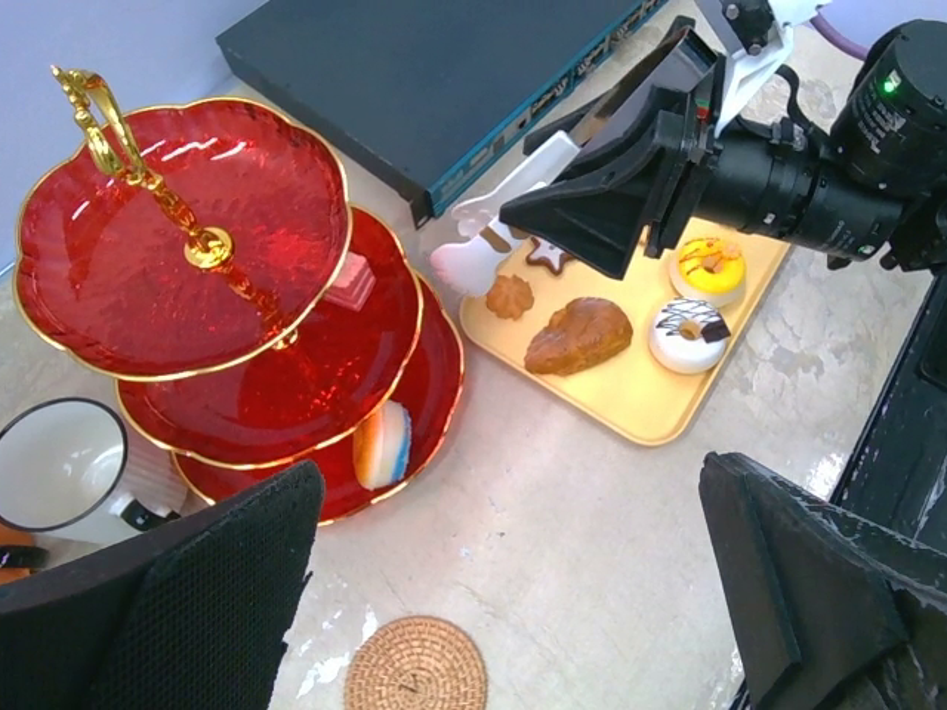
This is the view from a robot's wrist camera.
direction to move the glazed donut at 687,326 to reach the white mug at 82,484, left or right: left
For the glazed donut at 687,326 versus the white mug at 82,484 in the camera frame, the vertical direction is up.
